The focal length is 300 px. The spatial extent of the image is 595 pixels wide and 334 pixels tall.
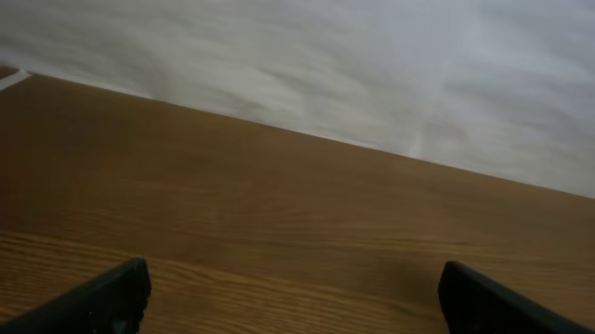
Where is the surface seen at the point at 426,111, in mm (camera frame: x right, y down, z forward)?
(277, -115, 613)

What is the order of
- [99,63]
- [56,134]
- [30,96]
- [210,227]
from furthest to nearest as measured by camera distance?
[99,63]
[30,96]
[56,134]
[210,227]

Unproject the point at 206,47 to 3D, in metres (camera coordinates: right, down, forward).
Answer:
(-0.161, -0.230, 0.575)

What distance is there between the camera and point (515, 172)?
67.1 centimetres

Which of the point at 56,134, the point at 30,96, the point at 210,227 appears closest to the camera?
the point at 210,227

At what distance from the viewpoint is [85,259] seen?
0.916ft

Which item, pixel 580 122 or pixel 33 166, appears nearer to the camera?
pixel 33 166

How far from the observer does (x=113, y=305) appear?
79 mm

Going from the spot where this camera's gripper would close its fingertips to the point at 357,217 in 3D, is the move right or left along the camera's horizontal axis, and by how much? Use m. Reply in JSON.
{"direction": "right", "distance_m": 0.095}

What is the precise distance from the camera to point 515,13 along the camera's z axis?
1.708 feet

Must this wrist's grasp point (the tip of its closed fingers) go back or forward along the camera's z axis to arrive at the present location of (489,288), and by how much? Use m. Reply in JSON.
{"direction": "back", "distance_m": 0.021}

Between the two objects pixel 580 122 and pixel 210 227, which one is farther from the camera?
pixel 580 122

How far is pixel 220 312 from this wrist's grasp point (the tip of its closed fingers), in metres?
0.200

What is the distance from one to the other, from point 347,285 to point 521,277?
254mm

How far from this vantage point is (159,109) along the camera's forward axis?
0.595 metres

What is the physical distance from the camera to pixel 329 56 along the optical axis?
57.0 cm

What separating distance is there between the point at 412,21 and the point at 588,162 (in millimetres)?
512

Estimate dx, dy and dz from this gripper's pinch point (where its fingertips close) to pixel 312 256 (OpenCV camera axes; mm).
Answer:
(25, 66, 249)

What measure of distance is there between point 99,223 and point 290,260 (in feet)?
0.687

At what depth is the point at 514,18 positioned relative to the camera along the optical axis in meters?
0.524

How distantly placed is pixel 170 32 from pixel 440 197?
58.2 centimetres

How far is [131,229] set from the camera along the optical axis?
0.322 metres

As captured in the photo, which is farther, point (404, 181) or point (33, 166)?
point (404, 181)

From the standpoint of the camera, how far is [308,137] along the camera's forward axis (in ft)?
2.079

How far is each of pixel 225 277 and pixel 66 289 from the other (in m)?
0.132

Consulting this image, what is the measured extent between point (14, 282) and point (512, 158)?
832mm

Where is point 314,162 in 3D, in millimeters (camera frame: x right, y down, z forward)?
(43, -9, 544)
